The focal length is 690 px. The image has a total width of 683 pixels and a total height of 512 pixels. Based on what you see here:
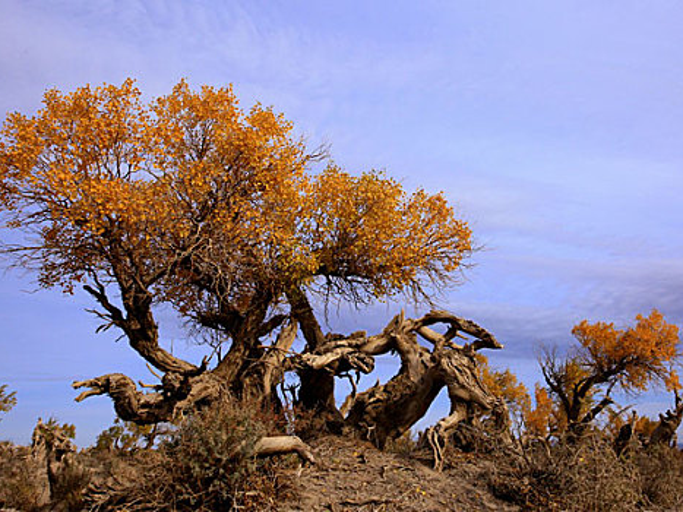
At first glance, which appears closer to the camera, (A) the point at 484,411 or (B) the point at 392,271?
(A) the point at 484,411

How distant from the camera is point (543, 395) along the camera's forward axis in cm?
4191

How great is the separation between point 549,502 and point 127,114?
47.4 ft

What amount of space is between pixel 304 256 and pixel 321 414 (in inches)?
183

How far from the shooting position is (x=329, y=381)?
21.1 m

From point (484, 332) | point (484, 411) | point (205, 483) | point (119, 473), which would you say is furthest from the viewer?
point (484, 332)

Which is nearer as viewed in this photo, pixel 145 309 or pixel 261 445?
pixel 261 445

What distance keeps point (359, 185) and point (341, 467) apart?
29.1 ft

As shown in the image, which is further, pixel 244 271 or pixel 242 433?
pixel 244 271

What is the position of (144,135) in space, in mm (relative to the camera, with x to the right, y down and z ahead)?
(-5386, -3305, 19475)

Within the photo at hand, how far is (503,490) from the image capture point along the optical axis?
43.6 feet

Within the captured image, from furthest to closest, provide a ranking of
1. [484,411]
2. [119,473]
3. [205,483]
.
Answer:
[484,411]
[119,473]
[205,483]

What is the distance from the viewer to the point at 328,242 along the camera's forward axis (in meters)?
20.3

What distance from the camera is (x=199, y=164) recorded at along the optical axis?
762 inches

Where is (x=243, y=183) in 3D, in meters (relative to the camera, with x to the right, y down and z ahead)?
(-2.79, -2.07, 20.13)

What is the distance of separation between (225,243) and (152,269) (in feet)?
6.74

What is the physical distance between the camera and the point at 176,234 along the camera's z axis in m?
19.2

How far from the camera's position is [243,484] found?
1165 centimetres

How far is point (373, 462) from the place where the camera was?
1472 cm

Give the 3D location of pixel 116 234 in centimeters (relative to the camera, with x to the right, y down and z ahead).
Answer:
(-581, -55, 1846)

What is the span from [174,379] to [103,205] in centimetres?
483

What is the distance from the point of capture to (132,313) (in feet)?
63.2

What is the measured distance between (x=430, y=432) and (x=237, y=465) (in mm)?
5278
